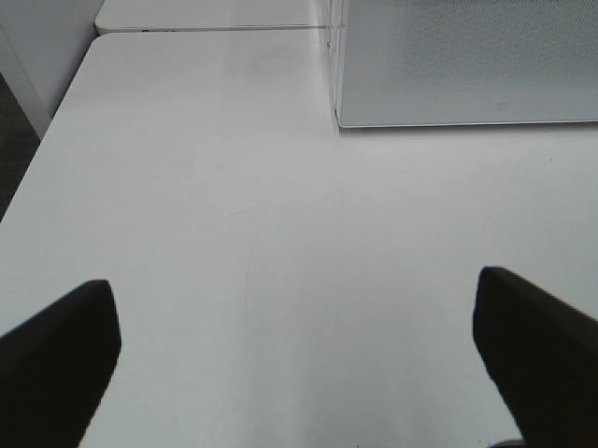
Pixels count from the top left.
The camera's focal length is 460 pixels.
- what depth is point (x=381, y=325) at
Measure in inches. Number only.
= 15.1
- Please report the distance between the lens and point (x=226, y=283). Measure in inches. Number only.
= 16.2
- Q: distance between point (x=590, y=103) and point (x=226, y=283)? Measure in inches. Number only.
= 17.3
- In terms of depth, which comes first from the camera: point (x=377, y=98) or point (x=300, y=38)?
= point (x=377, y=98)
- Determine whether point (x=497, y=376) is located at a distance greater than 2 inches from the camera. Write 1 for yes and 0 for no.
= 1
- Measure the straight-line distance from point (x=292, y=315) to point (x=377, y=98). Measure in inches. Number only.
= 9.8
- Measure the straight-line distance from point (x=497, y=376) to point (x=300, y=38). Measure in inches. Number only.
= 25.0
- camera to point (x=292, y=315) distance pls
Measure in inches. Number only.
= 15.4
